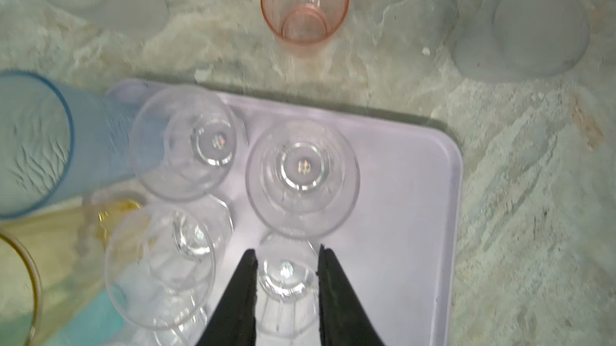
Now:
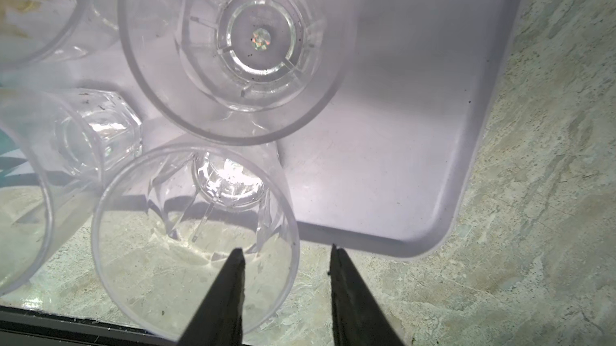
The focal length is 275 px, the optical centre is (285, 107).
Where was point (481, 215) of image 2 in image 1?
out of view
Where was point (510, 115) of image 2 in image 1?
[469, 309]
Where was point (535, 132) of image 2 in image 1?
[492, 322]
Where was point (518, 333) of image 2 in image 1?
out of view
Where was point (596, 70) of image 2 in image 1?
[525, 273]
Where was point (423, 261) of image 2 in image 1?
out of view
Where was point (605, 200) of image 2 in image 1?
out of view
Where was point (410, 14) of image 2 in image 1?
[385, 238]
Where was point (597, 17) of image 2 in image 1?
[514, 236]
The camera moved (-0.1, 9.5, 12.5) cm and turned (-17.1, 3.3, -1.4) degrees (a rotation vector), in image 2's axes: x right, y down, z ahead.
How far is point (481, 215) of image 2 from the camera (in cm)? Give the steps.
Same point in image 1: out of view, so can't triangulate
Estimated depth ~ 20.7 cm
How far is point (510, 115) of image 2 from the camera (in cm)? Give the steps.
Same point in image 1: (469, 309)
Lens distortion: small, but non-square pixels can throw off triangulation
Estimated depth ~ 19.4 cm
